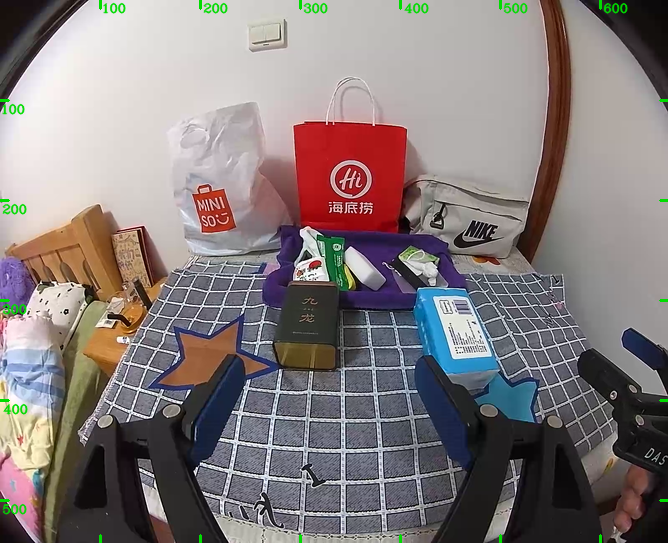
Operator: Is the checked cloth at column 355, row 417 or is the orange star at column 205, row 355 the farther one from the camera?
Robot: orange star
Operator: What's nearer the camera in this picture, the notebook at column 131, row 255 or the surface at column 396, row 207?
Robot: surface at column 396, row 207
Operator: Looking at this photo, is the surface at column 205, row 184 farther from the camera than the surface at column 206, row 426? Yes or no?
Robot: yes
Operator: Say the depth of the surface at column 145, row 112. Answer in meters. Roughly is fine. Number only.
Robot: 0.44
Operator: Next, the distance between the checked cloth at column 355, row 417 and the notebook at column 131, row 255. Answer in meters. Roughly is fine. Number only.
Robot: 0.87
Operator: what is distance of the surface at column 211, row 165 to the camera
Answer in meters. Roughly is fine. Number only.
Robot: 0.39
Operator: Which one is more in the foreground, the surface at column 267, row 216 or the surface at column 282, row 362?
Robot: surface at column 282, row 362
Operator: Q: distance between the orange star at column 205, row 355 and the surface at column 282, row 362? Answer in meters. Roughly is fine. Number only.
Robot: 0.13
